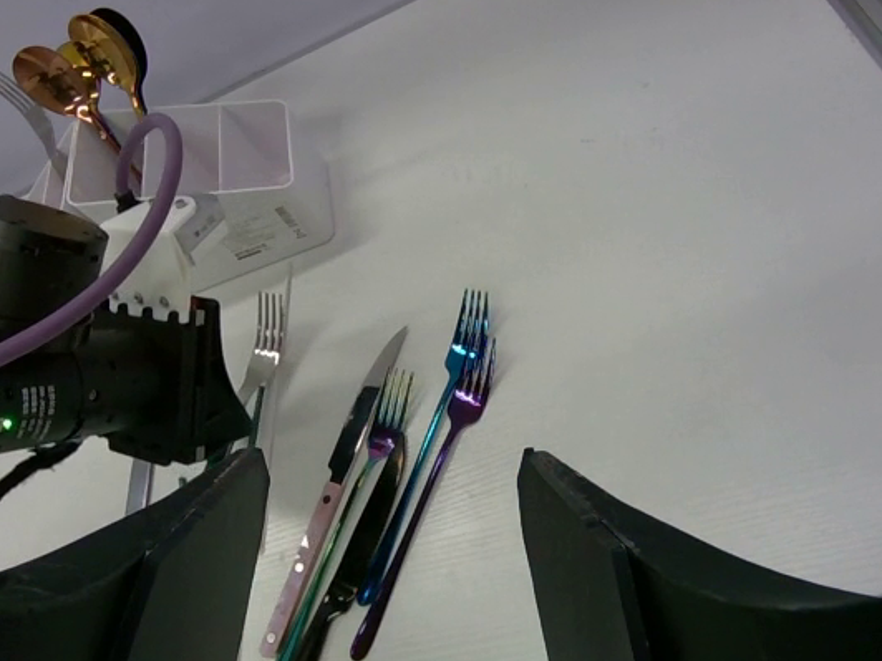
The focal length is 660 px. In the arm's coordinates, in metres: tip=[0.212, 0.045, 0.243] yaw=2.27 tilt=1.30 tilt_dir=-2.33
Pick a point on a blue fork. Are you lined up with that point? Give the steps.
Blue fork: pixel (473, 322)
Where the gripper would land if it went straight down: (562, 583)
Error right in the image: about -0.040 m
Error up in the image: about 0.171 m
Image right, in the arm's axes = (cos(yaw), sin(yaw)) = (cos(2.27), sin(2.27)) = (-0.644, 0.765)
Image up, in the arm's axes = (-sin(yaw), cos(yaw)) = (-0.765, -0.644)
Move = error right * image right + error up * image up = -0.040 * (-0.644, 0.765) + 0.171 * (-0.765, -0.644) = (-0.105, -0.141) m
Target = tip + move = (0.212, 0.045) + (-0.105, -0.141) = (0.107, -0.096) m
Distance to move = sqrt((-0.105)^2 + (-0.141)^2) = 0.176 m
Lined up (within 0.02 m)? 0.176 >= 0.02, so no
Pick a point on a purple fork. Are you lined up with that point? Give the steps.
Purple fork: pixel (478, 376)
Where the gripper would land if it went straight down: (562, 583)
Error right in the image: about -0.040 m
Error up in the image: about 0.131 m
Image right, in the arm's axes = (cos(yaw), sin(yaw)) = (cos(2.27), sin(2.27)) = (-0.644, 0.765)
Image up, in the arm's axes = (-sin(yaw), cos(yaw)) = (-0.765, -0.644)
Move = error right * image right + error up * image up = -0.040 * (-0.644, 0.765) + 0.131 * (-0.765, -0.644) = (-0.074, -0.115) m
Target = tip + move = (0.212, 0.045) + (-0.074, -0.115) = (0.138, -0.070) m
Distance to move = sqrt((-0.074)^2 + (-0.115)^2) = 0.137 m
Lined up (within 0.02 m)? 0.137 >= 0.02, so no
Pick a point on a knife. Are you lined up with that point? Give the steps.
Knife: pixel (352, 434)
Where the gripper would land if it went straight down: (562, 583)
Error right in the image: about -0.129 m
Error up in the image: about 0.103 m
Image right, in the arm's axes = (cos(yaw), sin(yaw)) = (cos(2.27), sin(2.27)) = (-0.644, 0.765)
Image up, in the arm's axes = (-sin(yaw), cos(yaw)) = (-0.765, -0.644)
Move = error right * image right + error up * image up = -0.129 * (-0.644, 0.765) + 0.103 * (-0.765, -0.644) = (0.004, -0.165) m
Target = tip + move = (0.212, 0.045) + (0.004, -0.165) = (0.216, -0.120) m
Distance to move = sqrt(0.004^2 + (-0.165)^2) = 0.165 m
Lined up (within 0.02 m)? 0.165 >= 0.02, so no
